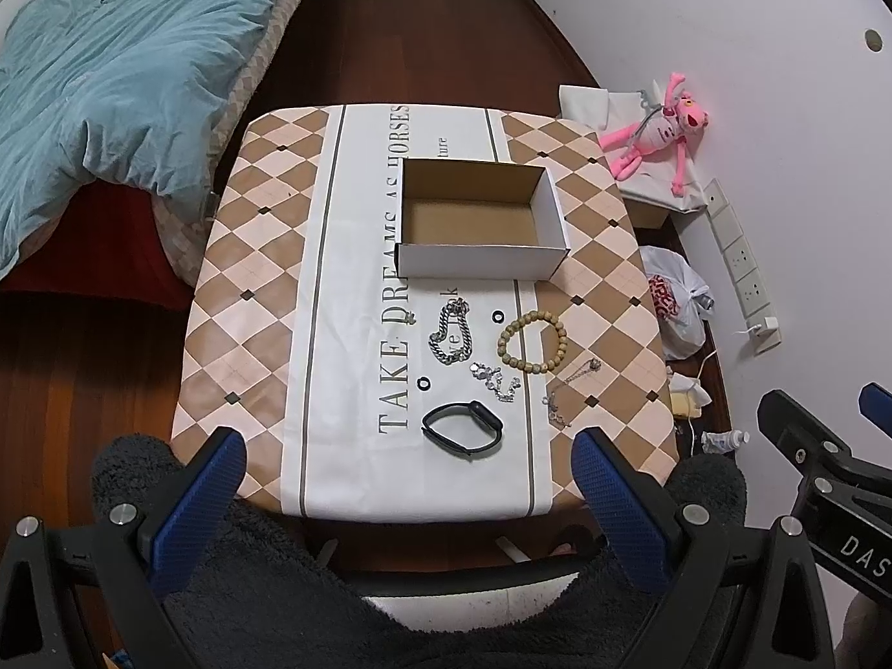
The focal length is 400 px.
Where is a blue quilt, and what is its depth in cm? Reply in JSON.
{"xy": [113, 74], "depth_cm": 38.0}
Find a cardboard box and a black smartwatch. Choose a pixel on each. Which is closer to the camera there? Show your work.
Cardboard box: pixel (484, 220), depth ~ 47.3 cm
Black smartwatch: pixel (473, 410), depth ~ 37.0 cm
Comparison: 37.0 < 47.3
Closer to the camera: black smartwatch
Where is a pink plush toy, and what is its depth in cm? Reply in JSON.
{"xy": [681, 118], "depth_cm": 71.5}
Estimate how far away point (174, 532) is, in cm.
6.6
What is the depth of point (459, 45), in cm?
139.7
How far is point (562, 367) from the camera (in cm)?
40.2
